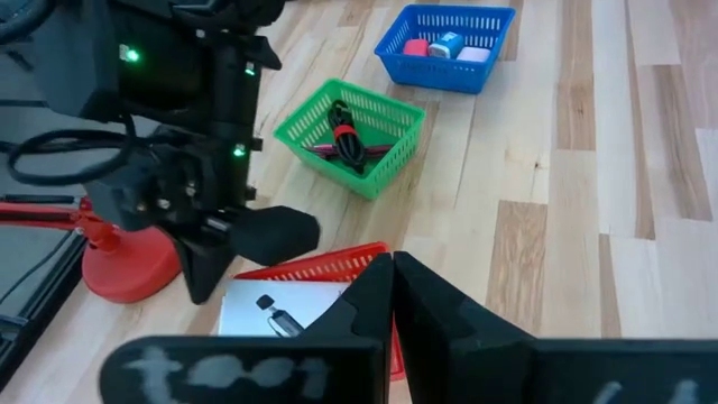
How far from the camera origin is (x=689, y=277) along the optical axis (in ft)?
0.980

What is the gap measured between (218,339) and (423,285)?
53 millimetres

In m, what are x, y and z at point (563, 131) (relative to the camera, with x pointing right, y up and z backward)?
(0.229, 0.084, -0.409)

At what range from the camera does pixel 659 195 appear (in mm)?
342

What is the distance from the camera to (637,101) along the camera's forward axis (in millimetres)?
407

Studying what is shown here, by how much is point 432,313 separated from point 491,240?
314mm

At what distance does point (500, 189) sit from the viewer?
1.272 ft

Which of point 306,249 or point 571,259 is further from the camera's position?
point 571,259

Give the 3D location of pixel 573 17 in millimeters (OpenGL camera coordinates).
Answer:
(302, 268, -512)

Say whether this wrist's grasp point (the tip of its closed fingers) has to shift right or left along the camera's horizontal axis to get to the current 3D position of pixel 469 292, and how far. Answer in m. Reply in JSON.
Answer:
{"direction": "right", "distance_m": 0.090}

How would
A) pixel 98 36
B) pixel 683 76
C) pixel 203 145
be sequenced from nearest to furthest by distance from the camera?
pixel 98 36
pixel 203 145
pixel 683 76

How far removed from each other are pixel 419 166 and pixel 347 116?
112 millimetres

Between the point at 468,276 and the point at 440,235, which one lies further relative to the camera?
the point at 440,235

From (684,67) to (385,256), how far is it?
51.5 cm

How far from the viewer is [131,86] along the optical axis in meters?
0.199

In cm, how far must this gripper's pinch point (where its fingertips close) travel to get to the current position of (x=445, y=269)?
25.9

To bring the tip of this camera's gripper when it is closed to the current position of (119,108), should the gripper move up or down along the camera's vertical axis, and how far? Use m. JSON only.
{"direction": "up", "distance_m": 0.073}

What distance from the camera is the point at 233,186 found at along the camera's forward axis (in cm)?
26.8

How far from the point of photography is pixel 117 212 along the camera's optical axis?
0.213m

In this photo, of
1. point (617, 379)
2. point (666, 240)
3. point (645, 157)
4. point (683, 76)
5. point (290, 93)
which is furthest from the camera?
point (290, 93)

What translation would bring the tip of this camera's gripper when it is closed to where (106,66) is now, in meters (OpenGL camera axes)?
(-0.141, 0.090, -0.074)

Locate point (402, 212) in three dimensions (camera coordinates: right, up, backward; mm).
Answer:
(45, -8, -402)

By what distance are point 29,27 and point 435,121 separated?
386 millimetres

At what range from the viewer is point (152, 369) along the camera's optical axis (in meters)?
0.035

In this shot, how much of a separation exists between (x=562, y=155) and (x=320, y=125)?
29.3 cm

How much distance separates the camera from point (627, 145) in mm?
379

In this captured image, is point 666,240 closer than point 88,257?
Yes
